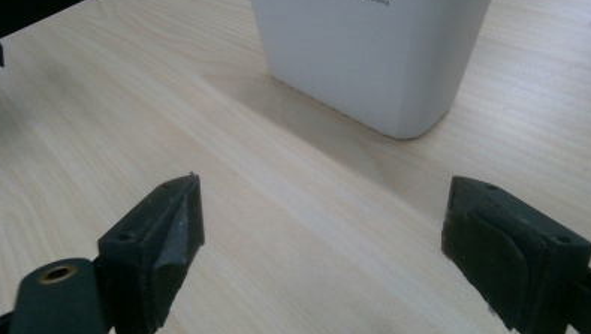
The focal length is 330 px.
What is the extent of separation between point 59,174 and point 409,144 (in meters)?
0.250

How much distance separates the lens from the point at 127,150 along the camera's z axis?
243 mm

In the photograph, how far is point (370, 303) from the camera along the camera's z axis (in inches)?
6.18

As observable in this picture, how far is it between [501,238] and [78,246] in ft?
0.722

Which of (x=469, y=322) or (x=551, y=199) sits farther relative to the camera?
(x=551, y=199)

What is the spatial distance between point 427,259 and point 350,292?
4.3cm

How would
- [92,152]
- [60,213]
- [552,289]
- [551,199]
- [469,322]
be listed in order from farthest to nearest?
[92,152], [60,213], [551,199], [469,322], [552,289]

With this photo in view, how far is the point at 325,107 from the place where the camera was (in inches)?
9.63

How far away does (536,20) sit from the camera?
0.280 m

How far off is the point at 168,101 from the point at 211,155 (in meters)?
0.081

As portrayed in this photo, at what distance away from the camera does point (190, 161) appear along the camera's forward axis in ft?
0.749

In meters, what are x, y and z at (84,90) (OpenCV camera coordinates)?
(-0.196, -0.071, 0.298)

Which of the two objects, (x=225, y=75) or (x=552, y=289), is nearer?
(x=552, y=289)

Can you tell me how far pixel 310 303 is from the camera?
0.526 ft

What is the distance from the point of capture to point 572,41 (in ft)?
0.847

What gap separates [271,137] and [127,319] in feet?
0.576

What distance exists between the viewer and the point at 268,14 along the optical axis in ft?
0.710

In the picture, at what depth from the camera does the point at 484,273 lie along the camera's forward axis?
3.23 inches

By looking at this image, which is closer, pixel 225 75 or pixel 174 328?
pixel 174 328

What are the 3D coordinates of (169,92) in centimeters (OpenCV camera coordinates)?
(-10.9, -6.5, 28.0)

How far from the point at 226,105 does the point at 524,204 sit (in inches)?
8.68

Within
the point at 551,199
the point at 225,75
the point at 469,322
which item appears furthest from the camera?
the point at 225,75

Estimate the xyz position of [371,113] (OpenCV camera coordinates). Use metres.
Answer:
(0.049, -0.034, 0.208)
